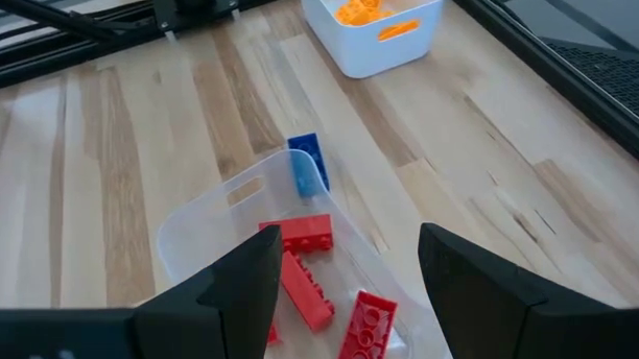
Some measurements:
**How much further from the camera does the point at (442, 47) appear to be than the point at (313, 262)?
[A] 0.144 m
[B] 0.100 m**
[A] 0.144 m

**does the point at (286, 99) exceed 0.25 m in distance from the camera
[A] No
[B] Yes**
[B] Yes

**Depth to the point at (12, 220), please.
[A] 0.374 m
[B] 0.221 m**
[A] 0.374 m

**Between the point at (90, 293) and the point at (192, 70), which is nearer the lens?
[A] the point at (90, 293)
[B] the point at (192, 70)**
[A] the point at (90, 293)

